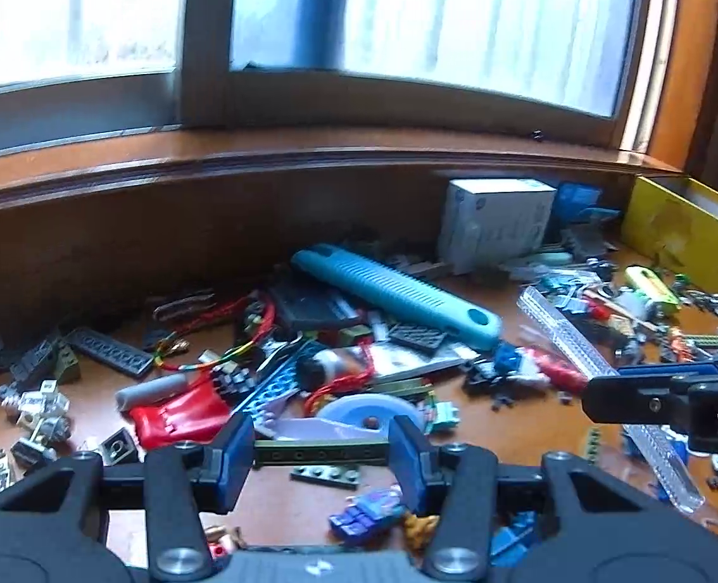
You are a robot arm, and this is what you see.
pixel [630, 190] vs pixel [88, 362] nearer - Pixel [88, 362].
lens-to-pixel [145, 206] distance - 0.262 m.
depth at pixel [425, 526] - 0.176 m.
distance from pixel [9, 407] to pixel [630, 190] - 0.725 m.
pixel [396, 156] to pixel [440, 254] straight line - 0.098 m.
closer one (pixel [440, 254], pixel [9, 407]) - Pixel [9, 407].
measured distance pixel [88, 362] to pixel [145, 206] - 0.101 m.
